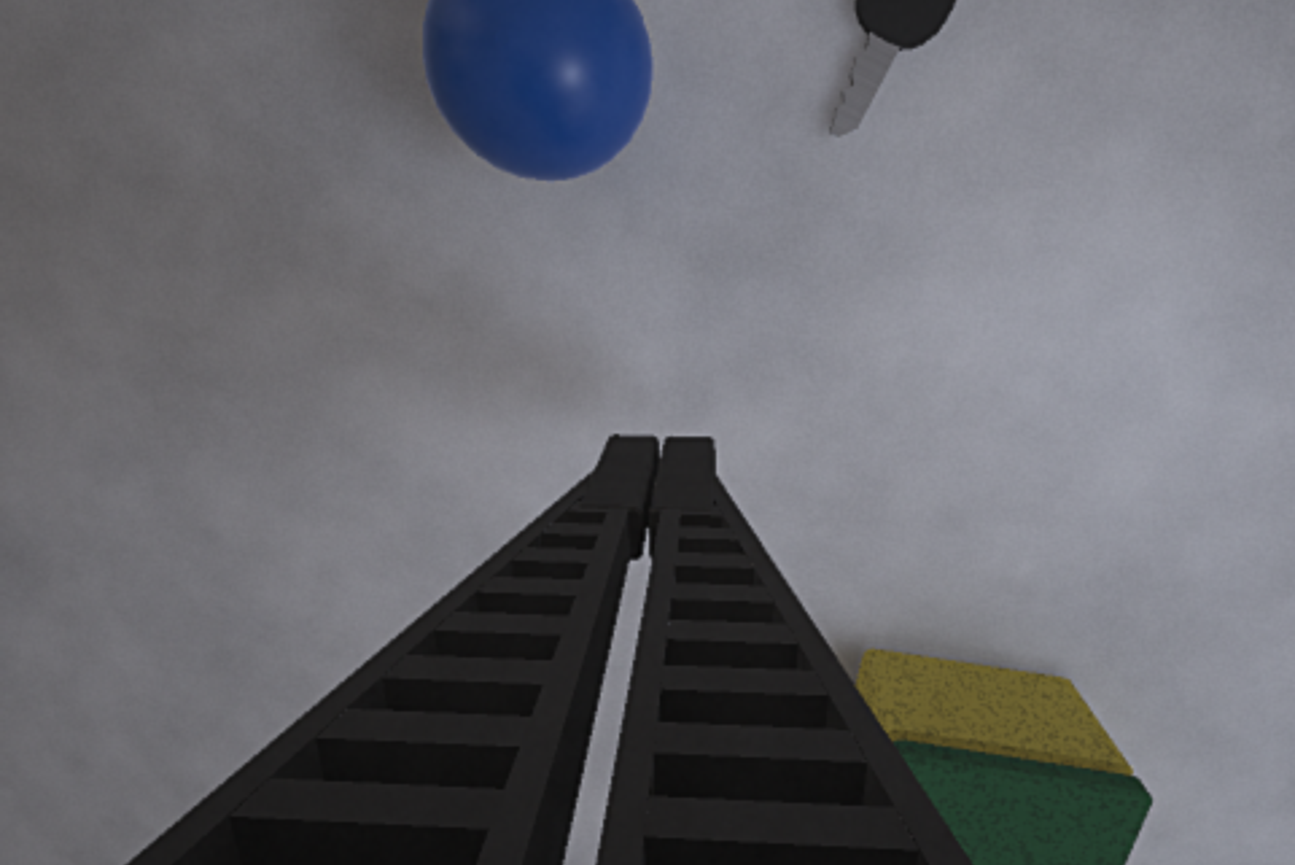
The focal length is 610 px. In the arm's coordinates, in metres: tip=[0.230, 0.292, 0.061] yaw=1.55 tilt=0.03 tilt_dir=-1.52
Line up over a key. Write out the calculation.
Key: pixel (895, 17)
Where the gripper would land: (674, 408)
Gap right in the image ≈ 0.046 m
Gap up in the image ≈ 0.089 m
Image right, in the arm's axes = (cos(yaw), sin(yaw)) = (cos(1.55), sin(1.55)) = (0.021, 1.000)
Image up, in the arm's axes = (-sin(yaw), cos(yaw)) = (-1.000, 0.021)
Move = gap right × image right + gap up × image up = 0.046 × (0.021, 1.000) + 0.089 × (-1.000, 0.021) = (-0.088, 0.048) m
New position = tip + move = (0.230, 0.292) + (-0.088, 0.048) = (0.142, 0.340) m
Distance to move = √((-0.088)² + 0.048²) = 0.100 m
Lined up before the move (within 0.02 m)? 0.100 ≥ 0.02, so no
